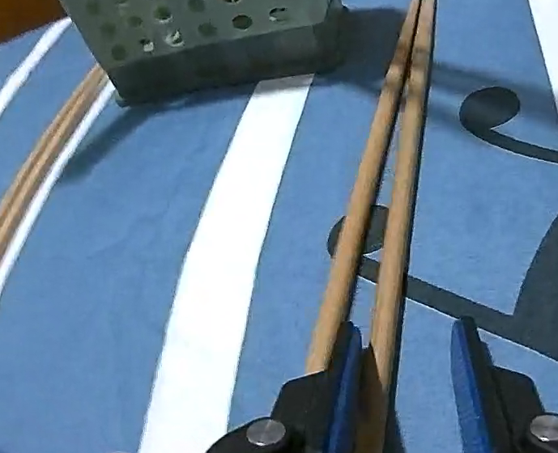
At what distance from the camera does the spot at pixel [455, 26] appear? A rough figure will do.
Roughly 21 centimetres from the viewpoint.

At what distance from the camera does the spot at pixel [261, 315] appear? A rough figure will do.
Roughly 15 centimetres from the viewpoint.

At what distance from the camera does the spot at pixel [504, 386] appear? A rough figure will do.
Roughly 9 centimetres from the viewpoint.

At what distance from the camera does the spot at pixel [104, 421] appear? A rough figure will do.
Roughly 15 centimetres from the viewpoint.

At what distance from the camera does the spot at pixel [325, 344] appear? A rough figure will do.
Roughly 13 centimetres from the viewpoint.

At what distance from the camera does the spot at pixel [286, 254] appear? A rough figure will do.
Roughly 16 centimetres from the viewpoint.

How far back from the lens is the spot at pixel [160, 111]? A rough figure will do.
Roughly 25 centimetres.

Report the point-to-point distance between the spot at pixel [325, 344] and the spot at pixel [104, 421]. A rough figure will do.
8 centimetres

